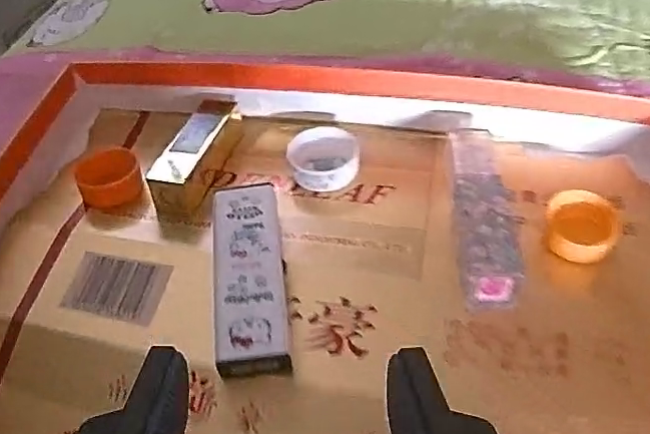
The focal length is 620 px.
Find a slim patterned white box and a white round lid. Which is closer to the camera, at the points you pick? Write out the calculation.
Slim patterned white box: pixel (249, 285), depth ≈ 21.3 cm
White round lid: pixel (325, 159), depth ≈ 27.1 cm
Depths: 21.3 < 27.1
Closer: slim patterned white box
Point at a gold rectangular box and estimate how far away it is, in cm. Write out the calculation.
Position in the image: (194, 169)
Edges: (166, 147), (223, 173)
Span in the image = √((223 - 166)² + (173 - 147)²) = 63 px
Physical span ≈ 2.8 cm
Depth = focal length × physical span / span in the image = 620 × 2.8 / 63 = 27.6 cm
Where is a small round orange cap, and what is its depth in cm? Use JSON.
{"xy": [109, 176], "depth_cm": 27.6}
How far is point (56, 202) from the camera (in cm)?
27.1
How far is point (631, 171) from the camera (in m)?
0.247
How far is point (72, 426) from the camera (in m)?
0.198
